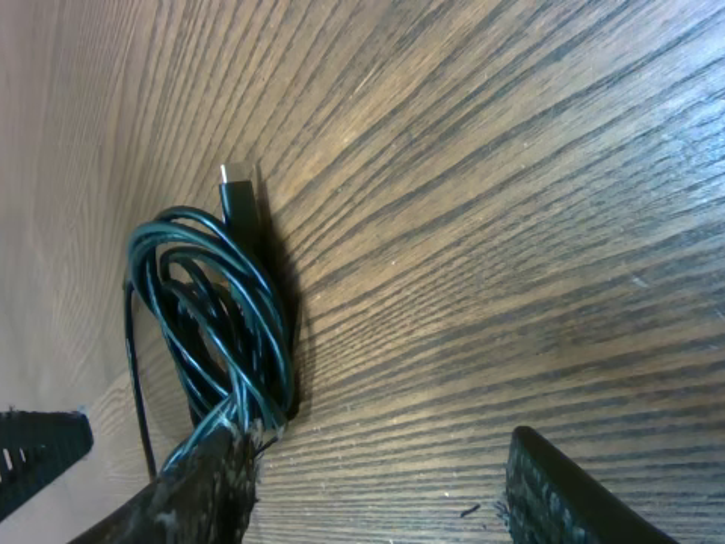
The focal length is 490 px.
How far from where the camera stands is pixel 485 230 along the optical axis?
0.385ft

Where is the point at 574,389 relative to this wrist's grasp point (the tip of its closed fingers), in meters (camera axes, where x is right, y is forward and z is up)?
(0.044, 0.014, 0.008)

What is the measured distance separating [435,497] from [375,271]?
0.07m

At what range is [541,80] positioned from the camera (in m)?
0.10

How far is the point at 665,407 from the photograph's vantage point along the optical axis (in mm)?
95

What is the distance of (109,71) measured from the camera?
27.6 centimetres

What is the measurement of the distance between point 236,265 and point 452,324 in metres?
0.09

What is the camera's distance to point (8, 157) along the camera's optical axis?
1.838 ft

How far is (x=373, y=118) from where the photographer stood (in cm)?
13.7

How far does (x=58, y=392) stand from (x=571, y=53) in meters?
0.73

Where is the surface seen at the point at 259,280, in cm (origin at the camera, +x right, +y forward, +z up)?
(-3.7, 18.0, -0.3)

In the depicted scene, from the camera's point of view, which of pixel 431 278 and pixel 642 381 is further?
pixel 431 278

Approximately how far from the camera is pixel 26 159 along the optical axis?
488 millimetres

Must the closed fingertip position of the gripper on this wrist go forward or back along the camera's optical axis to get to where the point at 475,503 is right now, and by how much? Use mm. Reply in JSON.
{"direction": "forward", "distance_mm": 45}

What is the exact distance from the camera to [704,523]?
0.308 ft

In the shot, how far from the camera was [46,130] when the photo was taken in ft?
1.35

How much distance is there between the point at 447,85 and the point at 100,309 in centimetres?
37.4

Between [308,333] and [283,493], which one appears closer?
[308,333]

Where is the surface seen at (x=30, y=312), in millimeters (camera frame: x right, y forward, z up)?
(-441, 671, -53)

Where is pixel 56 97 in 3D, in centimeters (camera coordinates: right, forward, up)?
(-22.3, 36.6, 12.8)

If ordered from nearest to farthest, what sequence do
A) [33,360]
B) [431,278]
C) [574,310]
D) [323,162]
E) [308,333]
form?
[574,310] < [431,278] < [323,162] < [308,333] < [33,360]

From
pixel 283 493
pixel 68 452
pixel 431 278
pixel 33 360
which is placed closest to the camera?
pixel 431 278

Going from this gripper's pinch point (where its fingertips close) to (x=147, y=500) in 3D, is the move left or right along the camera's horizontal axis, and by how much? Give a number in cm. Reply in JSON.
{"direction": "left", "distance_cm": 3.2}

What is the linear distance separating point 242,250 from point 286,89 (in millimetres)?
58

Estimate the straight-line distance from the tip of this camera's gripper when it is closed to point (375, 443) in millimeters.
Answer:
78

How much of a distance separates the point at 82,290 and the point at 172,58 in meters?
0.29

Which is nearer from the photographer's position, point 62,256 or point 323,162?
point 323,162
